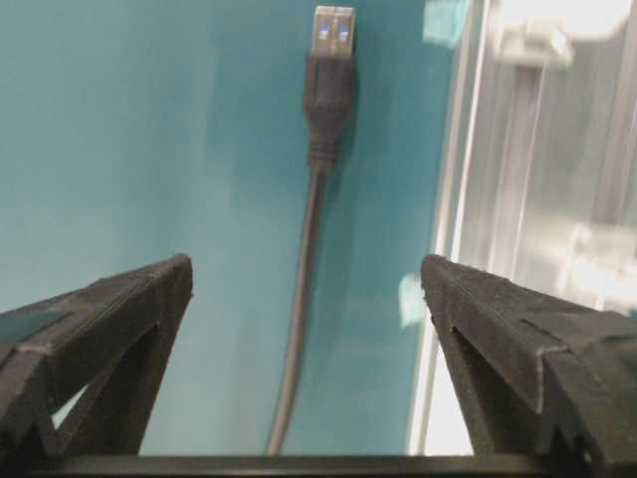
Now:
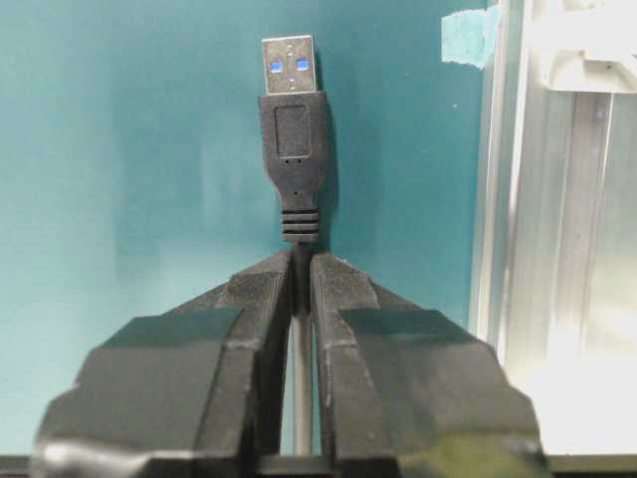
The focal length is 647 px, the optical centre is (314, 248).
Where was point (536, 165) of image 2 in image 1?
[491, 117]
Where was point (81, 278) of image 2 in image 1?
[153, 190]
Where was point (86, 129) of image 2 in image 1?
[171, 78]
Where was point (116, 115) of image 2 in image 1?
[195, 68]
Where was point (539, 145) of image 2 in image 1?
[493, 103]
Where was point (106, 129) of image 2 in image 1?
[186, 79]
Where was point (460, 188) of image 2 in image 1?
[437, 141]
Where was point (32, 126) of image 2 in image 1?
[132, 73]
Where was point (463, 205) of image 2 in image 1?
[439, 154]
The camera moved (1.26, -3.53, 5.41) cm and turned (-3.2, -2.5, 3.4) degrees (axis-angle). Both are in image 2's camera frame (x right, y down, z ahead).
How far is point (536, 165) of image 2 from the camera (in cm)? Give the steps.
Same point in image 1: (491, 117)
Lens distortion: small
Corrected for the turn = (491, 117) rotated by (3.2, 2.5, -3.4) degrees = (515, 66)
Parallax in y = 66 − 165 = -99 px
Pixels from centre = 66 − 248 = -182 px
Depth = (focal length × move down − pixels from centre × move ahead) / parallax = (647 × (-3.53) − (-182) × 5.41) / (-99) = (-2283.91 − (-984.62)) / (-99) = -1299.29 / (-99) = 13.1 cm
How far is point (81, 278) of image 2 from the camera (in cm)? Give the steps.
Same point in image 1: (153, 190)
Lens distortion: small
Corrected for the turn = (153, 190) rotated by (3.2, 2.5, -3.4) degrees = (178, 163)
Parallax in y = 163 − 278 = -115 px
Pixels from centre = 163 − 248 = -85 px
Depth = (focal length × move down − pixels from centre × move ahead) / parallax = (647 × (-3.53) − (-85) × 5.41) / (-115) = (-2283.91 − (-459.85)) / (-115) = -1824.06 / (-115) = 15.9 cm
